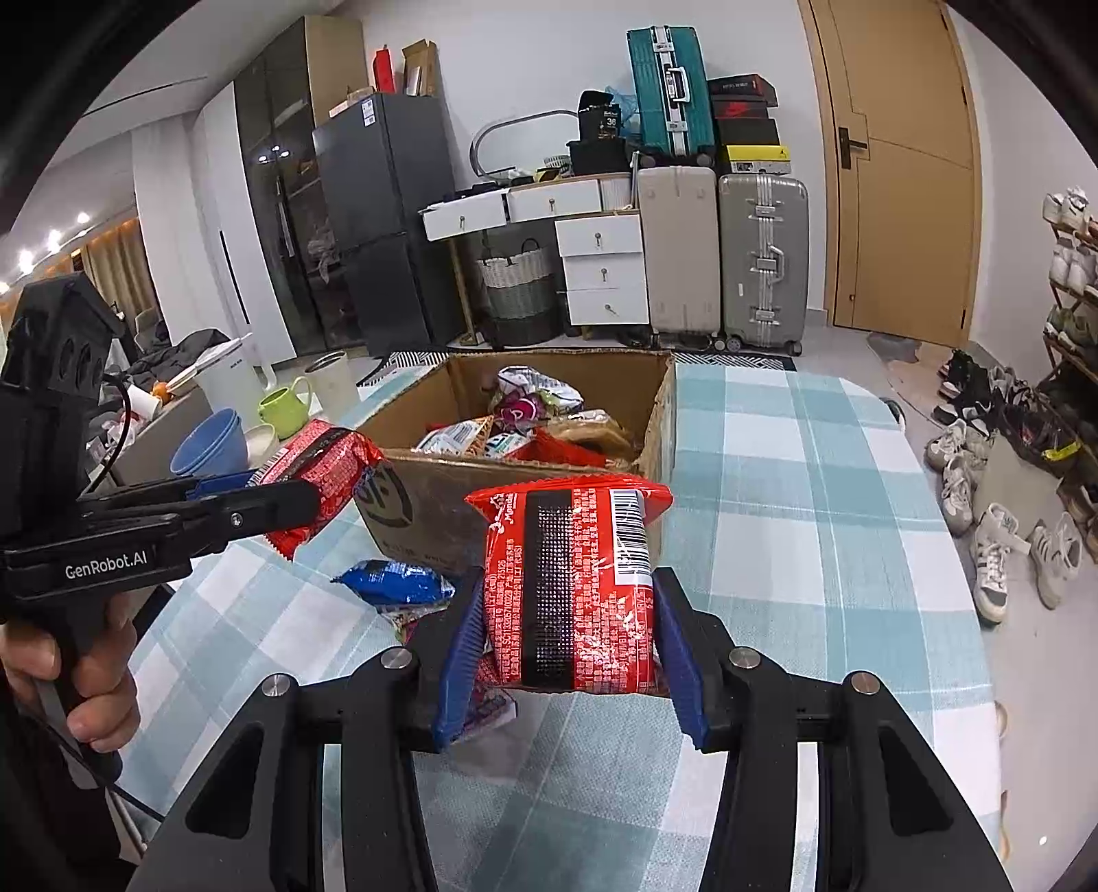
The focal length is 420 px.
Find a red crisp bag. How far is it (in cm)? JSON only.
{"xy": [566, 549], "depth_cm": 11.3}
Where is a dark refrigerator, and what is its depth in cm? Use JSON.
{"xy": [383, 156], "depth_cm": 166.8}
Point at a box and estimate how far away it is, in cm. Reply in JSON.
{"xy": [413, 509], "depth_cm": 26.8}
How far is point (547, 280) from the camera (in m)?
2.06
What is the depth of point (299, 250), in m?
2.33
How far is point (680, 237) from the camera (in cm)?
153.4
